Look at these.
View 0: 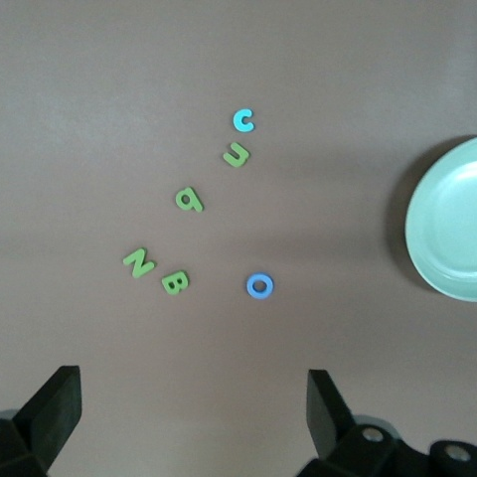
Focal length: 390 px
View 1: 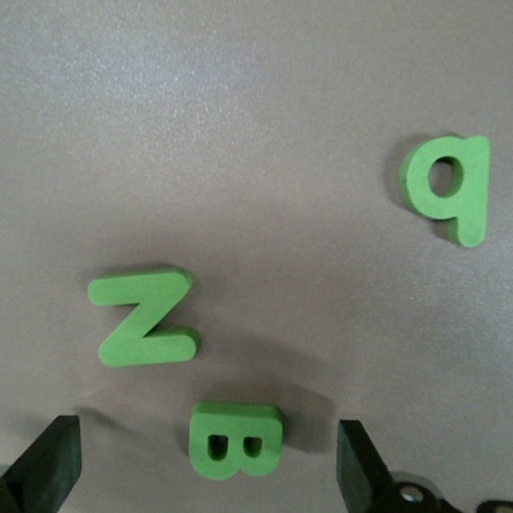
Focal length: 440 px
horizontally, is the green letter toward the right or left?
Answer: right
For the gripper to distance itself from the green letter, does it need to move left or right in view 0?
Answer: right
